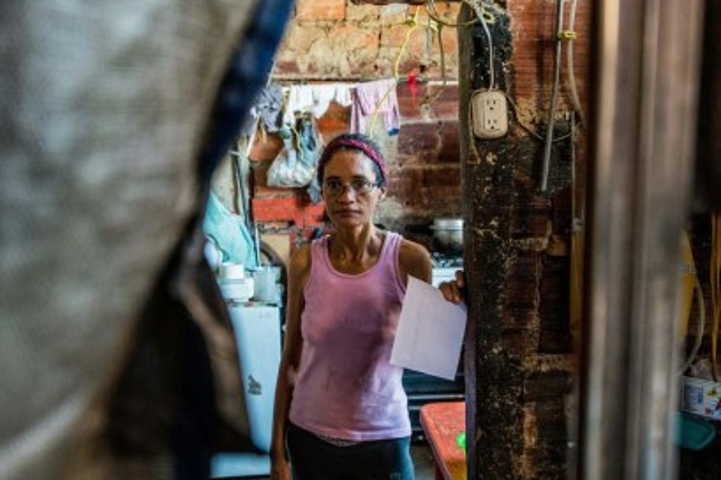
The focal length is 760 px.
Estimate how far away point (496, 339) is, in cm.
161.4
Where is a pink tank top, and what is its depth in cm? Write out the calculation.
Location: (351, 350)
Edge pixels: (349, 440), (386, 233)
Size in the image = √((386 − 349)² + (440 − 233)²) = 210 px
True size ≈ 54.2 cm
Distance = focal length × true size ÷ size in the image = 760 × 54.2 ÷ 210 = 196.2 cm
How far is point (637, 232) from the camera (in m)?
0.525
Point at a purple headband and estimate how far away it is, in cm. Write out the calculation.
Location: (355, 147)
Edge pixels: (323, 149), (383, 159)
Size in the image = √((383 − 323)² + (159 − 149)²) = 61 px
True size ≈ 16.5 cm
Distance = focal length × true size ÷ size in the image = 760 × 16.5 ÷ 61 = 205.6 cm
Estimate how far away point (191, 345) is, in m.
0.530
